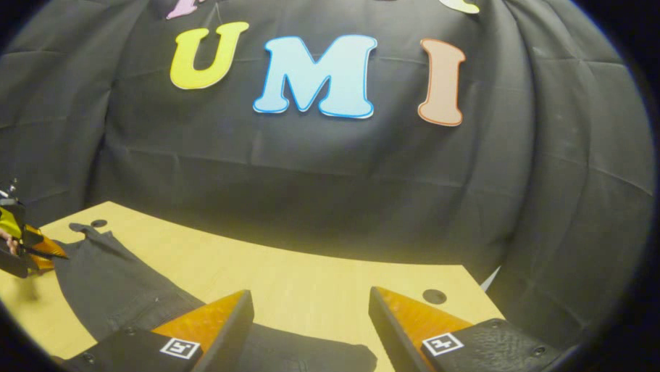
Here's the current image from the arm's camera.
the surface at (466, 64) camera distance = 61.1cm
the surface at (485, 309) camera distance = 34.0cm
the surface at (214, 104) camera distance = 67.7cm
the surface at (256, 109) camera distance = 66.3cm
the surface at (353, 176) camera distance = 68.1cm
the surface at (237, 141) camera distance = 69.0cm
